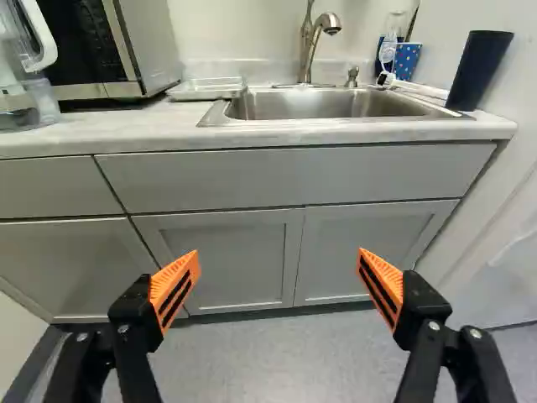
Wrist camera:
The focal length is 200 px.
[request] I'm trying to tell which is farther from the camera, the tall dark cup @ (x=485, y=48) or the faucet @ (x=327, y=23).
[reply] The more distant is the faucet.
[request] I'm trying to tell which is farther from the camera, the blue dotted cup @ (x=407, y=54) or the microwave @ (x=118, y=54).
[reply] The more distant is the blue dotted cup.
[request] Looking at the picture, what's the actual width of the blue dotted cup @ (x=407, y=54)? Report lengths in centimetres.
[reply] Best guess: 7.8 cm.
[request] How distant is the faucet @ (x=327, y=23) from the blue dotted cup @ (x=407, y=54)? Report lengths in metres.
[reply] About 0.360 m, straight-line.
